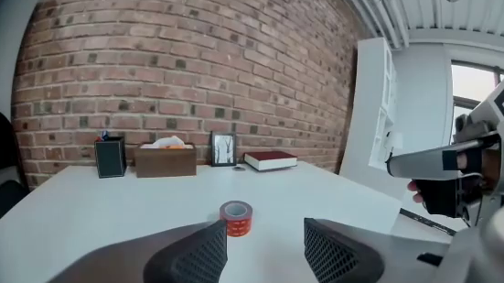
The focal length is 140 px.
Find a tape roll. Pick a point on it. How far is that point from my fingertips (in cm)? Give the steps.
Where the fingertips would meet: pixel (278, 214), depth ~ 11.0 cm
Tape roll: pixel (235, 218), depth ~ 22.9 cm
Ahead = object depth - fingertip depth = 22.9 - 11.0 = 11.9 cm
Right of the fingertips ~ -6.9 cm
Down from the fingertips ~ 6.8 cm
Straight-line distance = sqrt(ahead**2 + right**2 + down**2) = sqrt(11.9**2 + (-6.9)**2 + 6.8**2) = 15.3 cm
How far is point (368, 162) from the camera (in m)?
1.020
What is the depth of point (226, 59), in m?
0.526
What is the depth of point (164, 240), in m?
0.052
